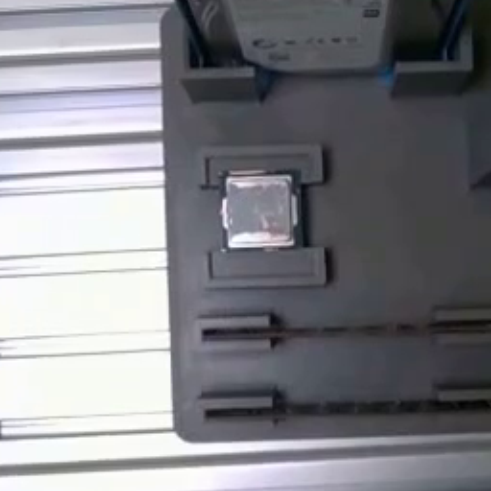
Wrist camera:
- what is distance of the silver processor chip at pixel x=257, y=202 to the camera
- 34.7 cm
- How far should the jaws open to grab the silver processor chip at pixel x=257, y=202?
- 3.4 cm
